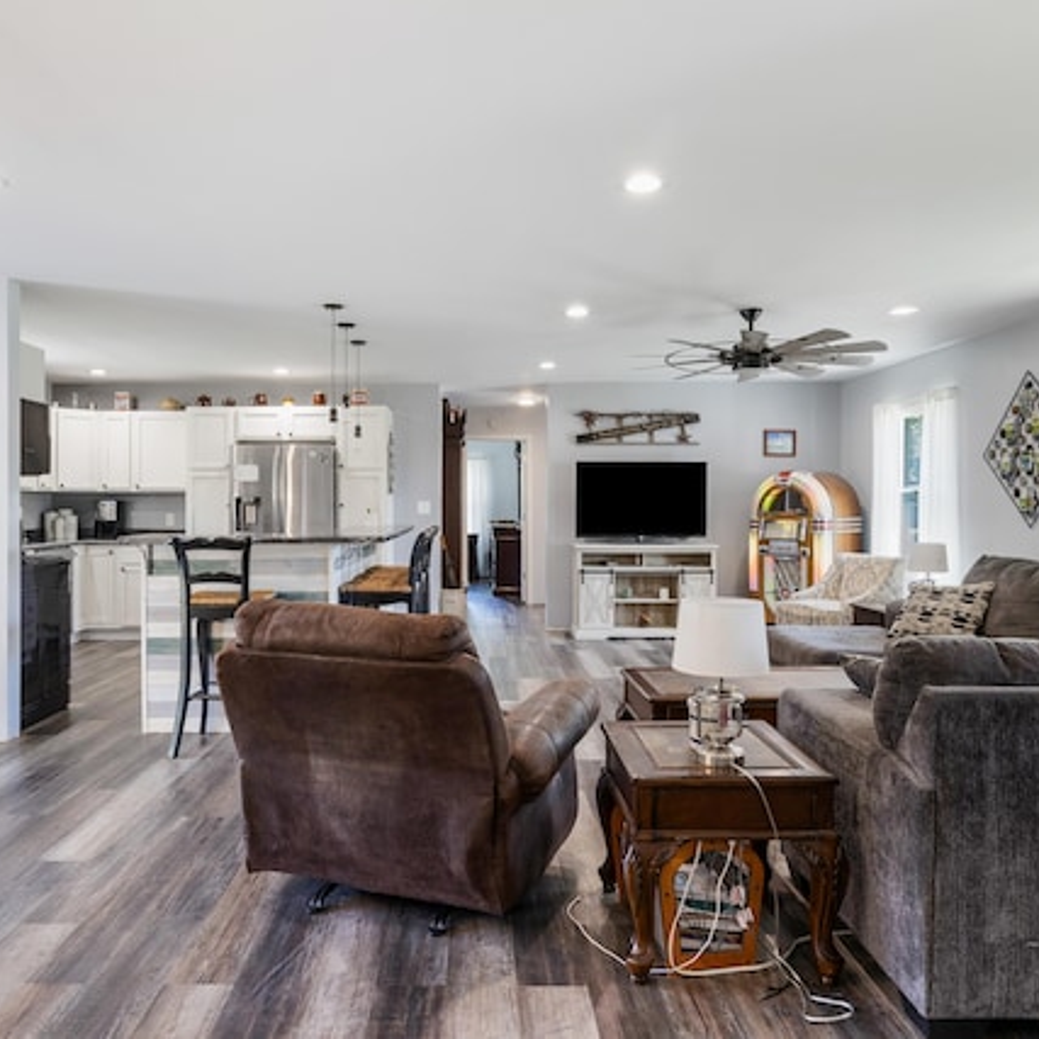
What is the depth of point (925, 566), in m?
5.44
